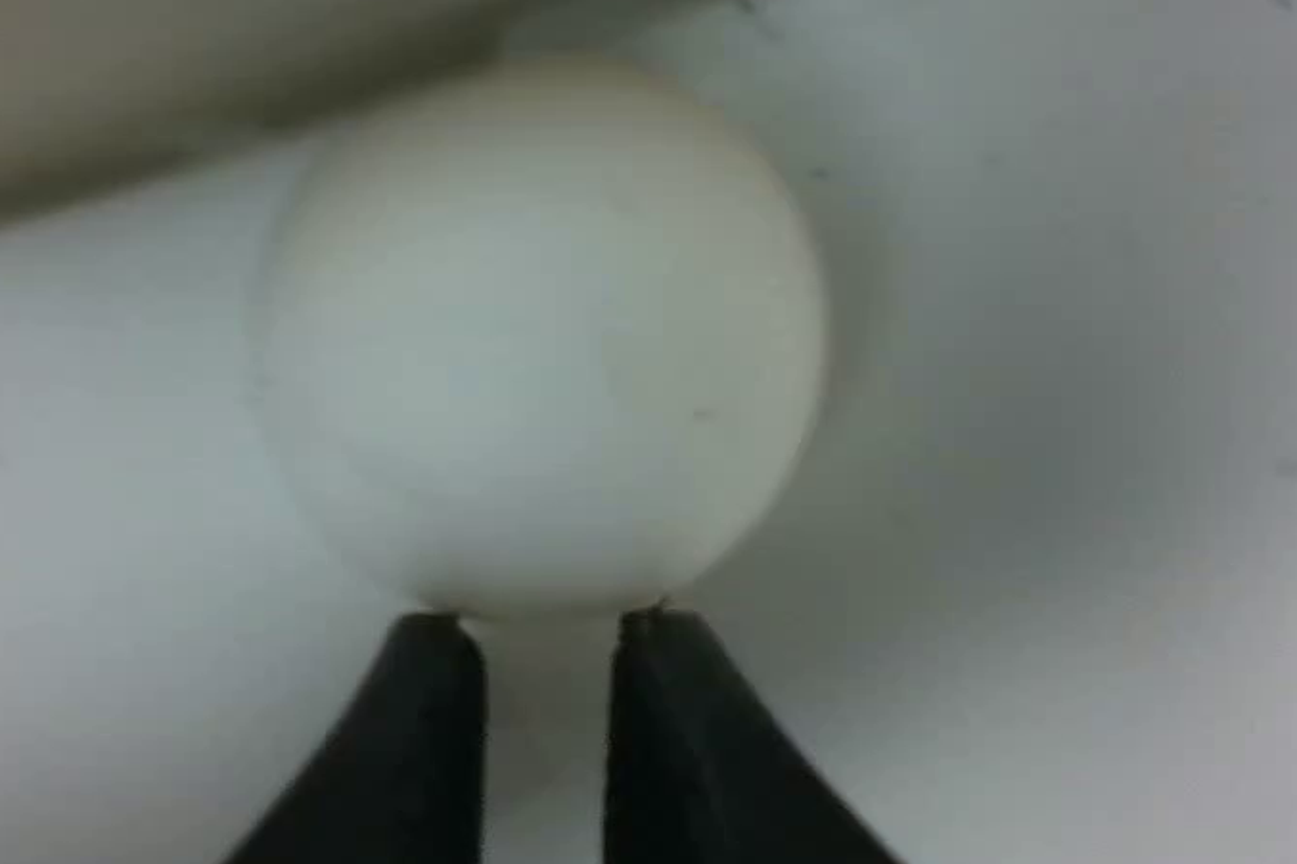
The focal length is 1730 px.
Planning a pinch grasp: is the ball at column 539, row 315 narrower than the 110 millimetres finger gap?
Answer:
Yes
